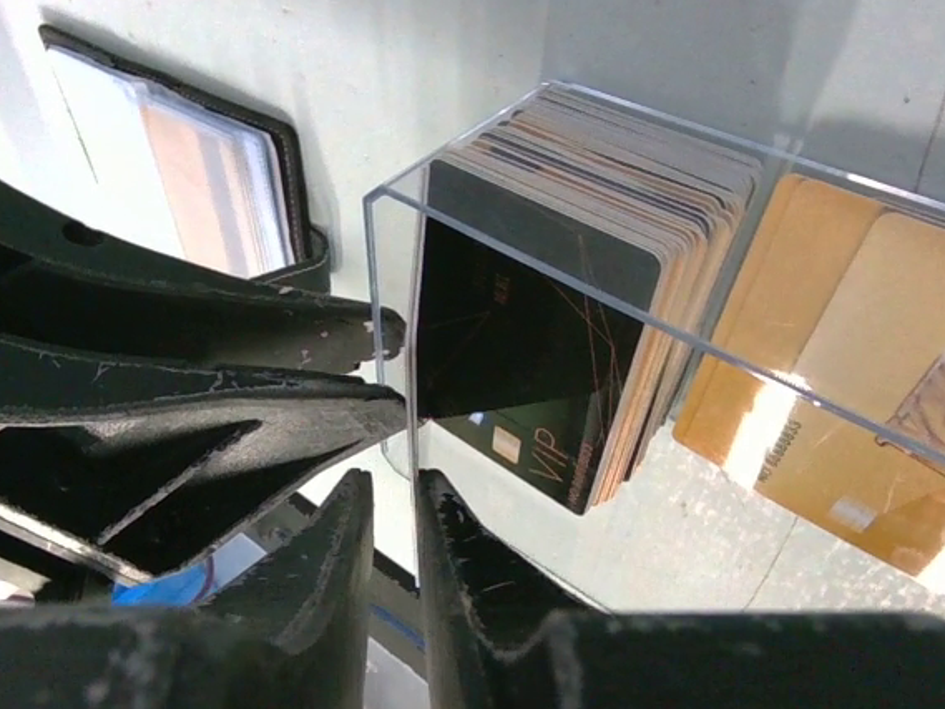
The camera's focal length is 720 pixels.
Lateral offset, tool tip to the flat cards at (x=915, y=327)? Round it.
right: 11 centimetres
Depth reading at the flat cards at (x=915, y=327)? Round it.
15 centimetres
